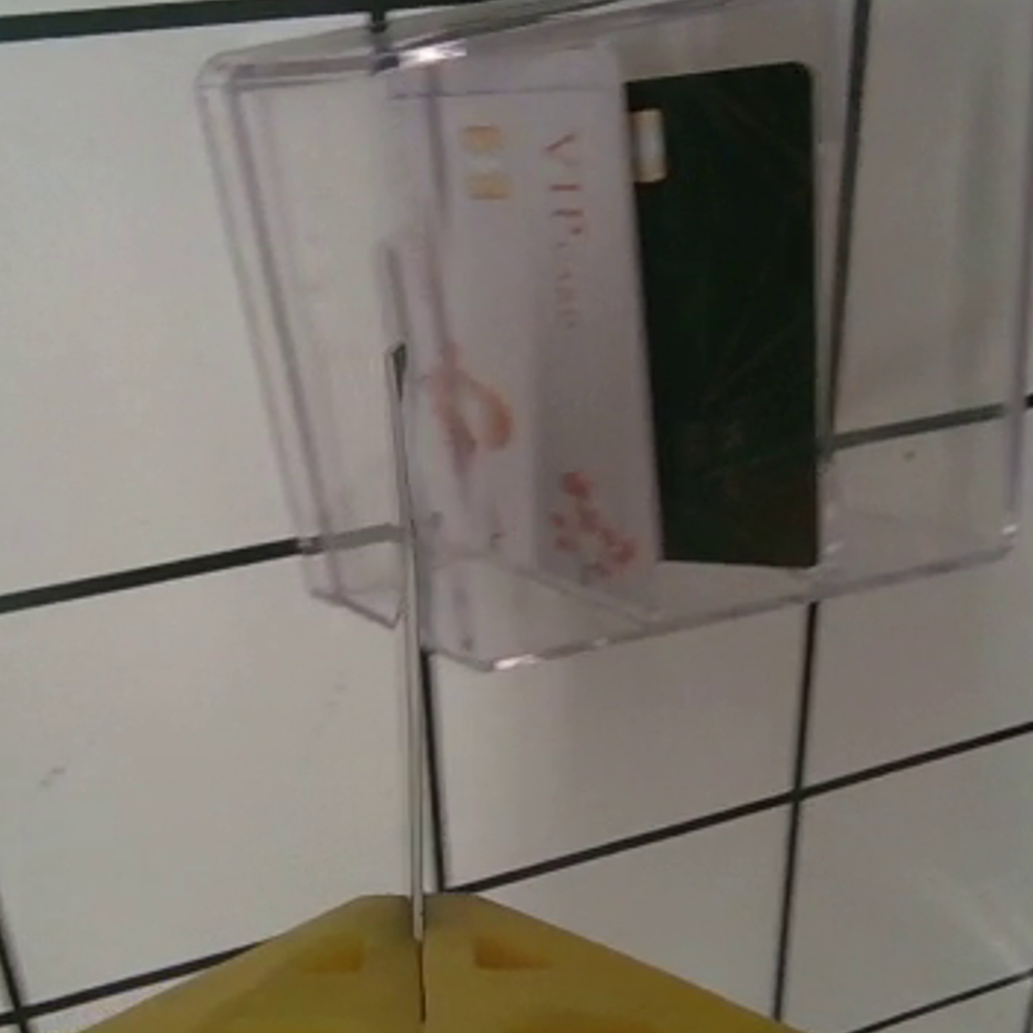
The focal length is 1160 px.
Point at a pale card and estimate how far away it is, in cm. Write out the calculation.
Pixel: (529, 344)
Edge pixels: (503, 56), (543, 577)
Apparent span = sqrt((543 - 503)^2 + (577 - 56)^2) = 523 px
Physical span: about 9.1 cm
Distance from the camera = focal length * physical span / apparent span = 1160 * 9.1 / 523 = 20.2 cm
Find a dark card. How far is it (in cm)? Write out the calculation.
Pixel: (735, 315)
Edge pixels: (719, 73), (735, 563)
Apparent span = sqrt((735 - 719)^2 + (563 - 73)^2) = 490 px
Physical span: about 8.2 cm
Distance from the camera = focal length * physical span / apparent span = 1160 * 8.2 / 490 = 19.4 cm
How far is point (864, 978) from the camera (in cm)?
34.5
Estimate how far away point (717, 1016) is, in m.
0.069
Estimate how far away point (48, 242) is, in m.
0.199
